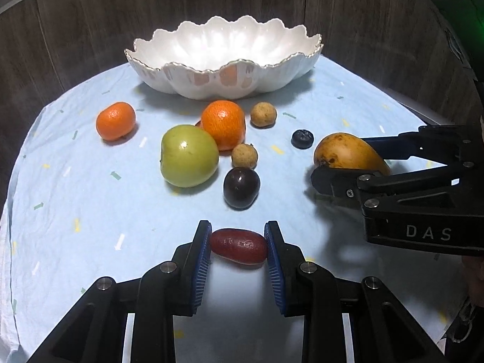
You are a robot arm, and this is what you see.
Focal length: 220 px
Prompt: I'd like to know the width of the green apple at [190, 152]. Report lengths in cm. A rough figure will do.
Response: 4 centimeters

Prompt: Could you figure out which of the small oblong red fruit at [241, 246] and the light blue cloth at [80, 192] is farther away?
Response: the light blue cloth

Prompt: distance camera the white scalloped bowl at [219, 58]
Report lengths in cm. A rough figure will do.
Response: 35 centimeters

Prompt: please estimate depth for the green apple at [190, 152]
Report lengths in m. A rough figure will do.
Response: 0.15 meters

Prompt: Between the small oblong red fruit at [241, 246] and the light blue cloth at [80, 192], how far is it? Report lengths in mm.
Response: 165 millimeters

